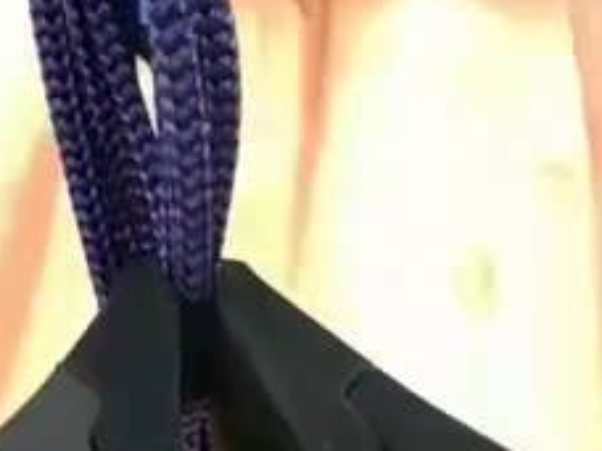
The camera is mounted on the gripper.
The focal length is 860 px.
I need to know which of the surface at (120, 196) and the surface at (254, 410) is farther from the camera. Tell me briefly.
That's the surface at (120, 196).
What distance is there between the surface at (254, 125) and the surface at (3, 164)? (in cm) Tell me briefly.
roughly 13.6 cm
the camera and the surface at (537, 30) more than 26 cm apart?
Yep
